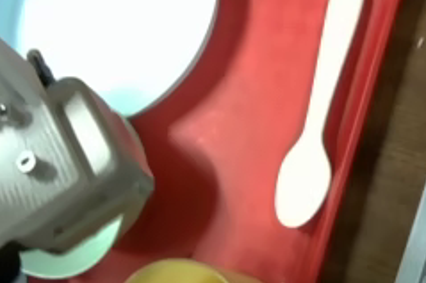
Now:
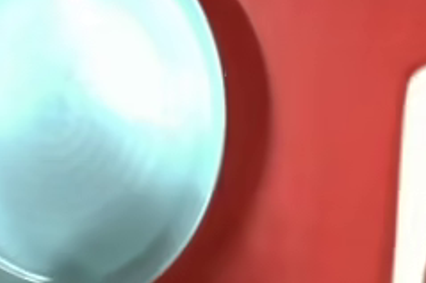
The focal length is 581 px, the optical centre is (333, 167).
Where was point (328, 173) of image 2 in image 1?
[279, 48]
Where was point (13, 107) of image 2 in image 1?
[87, 6]
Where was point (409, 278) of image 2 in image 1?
[319, 108]
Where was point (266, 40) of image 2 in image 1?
out of view
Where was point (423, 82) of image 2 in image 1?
out of view
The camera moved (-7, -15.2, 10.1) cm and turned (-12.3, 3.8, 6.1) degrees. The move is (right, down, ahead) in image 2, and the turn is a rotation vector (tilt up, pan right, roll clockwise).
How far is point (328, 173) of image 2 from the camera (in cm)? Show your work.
Same point in image 1: (279, 48)
Lens distortion: small
With the camera's turn undone = (279, 48) rotated by (12.3, -3.8, -6.1) degrees = (214, -82)
Disparity in y = -82 - 173 = -255 px
Pixels from centre = -82 - 167 = -249 px
Depth = (focal length · move down - pixels from centre · move ahead) / disparity = (581 · (-15.2) - (-249) · 10.1) / (-255) = (-8831.2 - (-2514.9)) / (-255) = -6316.3 / (-255) = 24.8 cm
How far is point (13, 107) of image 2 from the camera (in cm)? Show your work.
Same point in image 1: (87, 6)
Lens distortion: small
With the camera's turn undone = (87, 6) rotated by (12.3, -3.8, -6.1) degrees = (-9, -113)
Disparity in y = -113 - 107 = -220 px
Pixels from centre = -113 - 167 = -280 px
Depth = (focal length · move down - pixels from centre · move ahead) / disparity = (581 · (-15.2) - (-280) · 10.1) / (-220) = (-8831.2 - (-2828)) / (-220) = -6003.2 / (-220) = 27.3 cm
